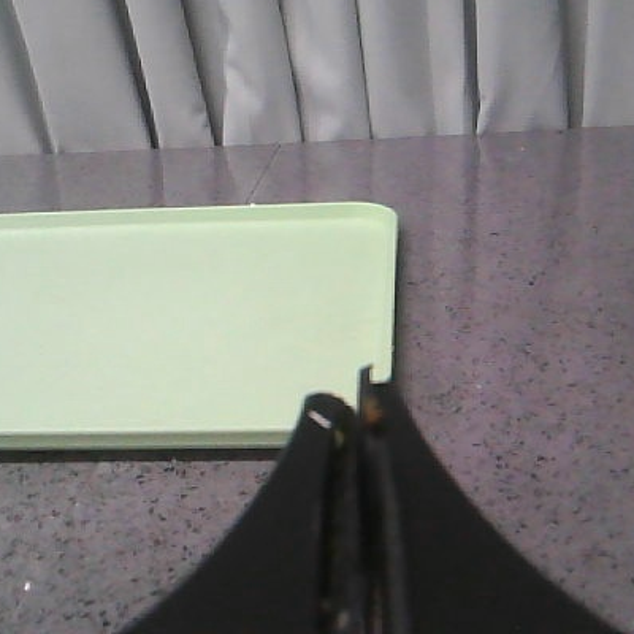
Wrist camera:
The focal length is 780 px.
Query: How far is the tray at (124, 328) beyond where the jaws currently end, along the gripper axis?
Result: 9.9 in
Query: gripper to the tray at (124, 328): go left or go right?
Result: left
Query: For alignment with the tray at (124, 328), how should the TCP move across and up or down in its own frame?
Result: left 4.4 in, down 4.4 in
